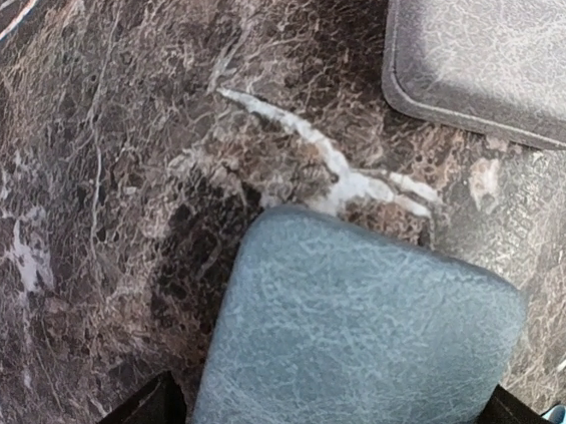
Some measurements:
**Question:** What would it take, sideways and vertically, for the arm to point at the blue-grey case seen at (350, 340)? Answer in inches.
**Answer:** right: 0.2 inches, up: 1.5 inches

**Question:** How far must the end effector travel sideways and vertically to aim directly at the grey case seen at (510, 49)? Answer in inches.
**Answer:** right: 1.6 inches, up: 3.7 inches

**Question:** How far ahead of your fingertips is the grey case seen at (510, 49), counting only the way the gripper faces? Answer in inches.
**Answer:** ~0.2 inches

